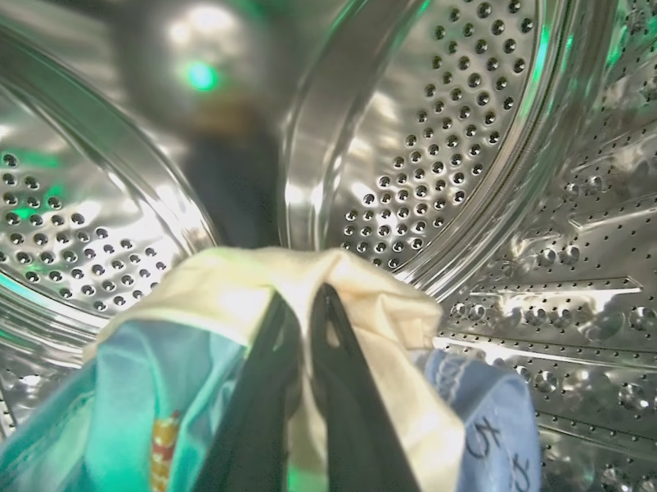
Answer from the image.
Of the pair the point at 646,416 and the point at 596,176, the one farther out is the point at 596,176.
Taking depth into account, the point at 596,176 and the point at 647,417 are 14.6 centimetres apart.
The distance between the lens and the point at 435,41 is 27.5 centimetres.
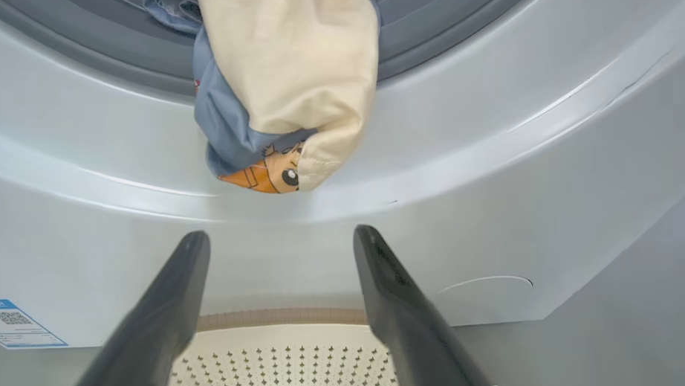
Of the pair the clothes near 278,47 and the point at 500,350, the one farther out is the point at 500,350.
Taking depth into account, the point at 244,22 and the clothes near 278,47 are 2.1 centimetres apart.
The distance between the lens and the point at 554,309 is 43.5 centimetres.
